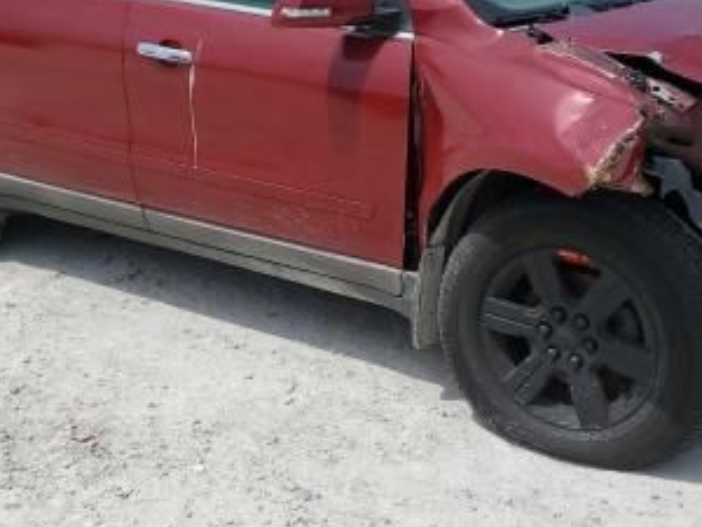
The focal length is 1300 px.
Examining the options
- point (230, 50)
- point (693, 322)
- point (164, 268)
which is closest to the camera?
point (693, 322)

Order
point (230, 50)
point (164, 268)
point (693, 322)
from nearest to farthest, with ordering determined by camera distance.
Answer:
point (693, 322)
point (230, 50)
point (164, 268)

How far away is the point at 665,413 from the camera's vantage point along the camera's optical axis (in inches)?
143

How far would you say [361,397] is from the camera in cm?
438

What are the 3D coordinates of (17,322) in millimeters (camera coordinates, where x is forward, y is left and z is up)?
(5072, 1279, -221)

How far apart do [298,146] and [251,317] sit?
3.48ft

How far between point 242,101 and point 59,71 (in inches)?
36.0

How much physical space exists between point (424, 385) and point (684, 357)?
1148mm

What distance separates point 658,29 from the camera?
382 centimetres

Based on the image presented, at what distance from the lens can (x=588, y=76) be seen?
11.7 ft

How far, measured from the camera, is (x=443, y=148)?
152 inches

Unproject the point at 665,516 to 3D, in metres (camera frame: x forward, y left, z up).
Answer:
(3.60, -0.87, -0.69)

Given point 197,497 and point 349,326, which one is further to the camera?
point 349,326

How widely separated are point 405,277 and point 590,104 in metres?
0.93

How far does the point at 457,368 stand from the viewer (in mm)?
4043

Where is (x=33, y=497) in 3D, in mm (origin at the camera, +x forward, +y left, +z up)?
(3776, 897, -660)

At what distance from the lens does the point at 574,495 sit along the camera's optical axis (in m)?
3.72

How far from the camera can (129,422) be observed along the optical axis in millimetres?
4217

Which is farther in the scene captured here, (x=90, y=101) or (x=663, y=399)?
(x=90, y=101)

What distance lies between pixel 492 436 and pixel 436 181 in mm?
824

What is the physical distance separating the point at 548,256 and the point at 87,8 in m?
2.02

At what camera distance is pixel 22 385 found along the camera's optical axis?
4513mm
